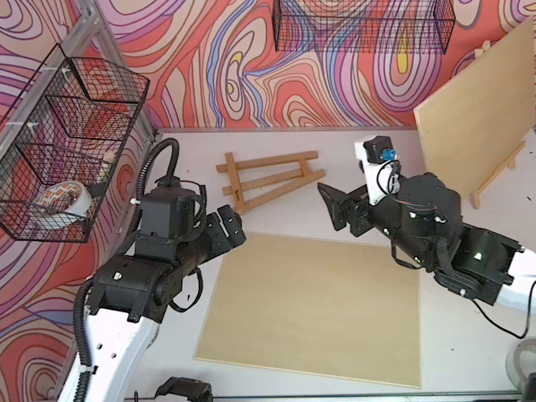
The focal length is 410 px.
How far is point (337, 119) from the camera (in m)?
1.248
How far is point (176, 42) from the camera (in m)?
1.047
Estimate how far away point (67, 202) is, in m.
0.725
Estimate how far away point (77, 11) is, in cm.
92.2
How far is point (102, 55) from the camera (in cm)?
102.1
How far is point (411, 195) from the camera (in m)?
0.485
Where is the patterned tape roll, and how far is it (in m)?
(74, 196), 0.728 m
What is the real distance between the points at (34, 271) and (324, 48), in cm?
80.1
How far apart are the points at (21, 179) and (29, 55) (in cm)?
24.0
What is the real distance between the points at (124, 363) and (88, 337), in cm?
4.7
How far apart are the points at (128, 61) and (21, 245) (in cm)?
53.1
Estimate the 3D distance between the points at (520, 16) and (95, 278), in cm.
102.4
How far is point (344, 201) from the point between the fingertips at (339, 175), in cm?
9.9
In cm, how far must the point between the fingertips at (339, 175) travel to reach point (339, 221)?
10.0
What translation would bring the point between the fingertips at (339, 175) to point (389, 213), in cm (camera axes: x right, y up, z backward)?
6.5, -5.0, 10.4
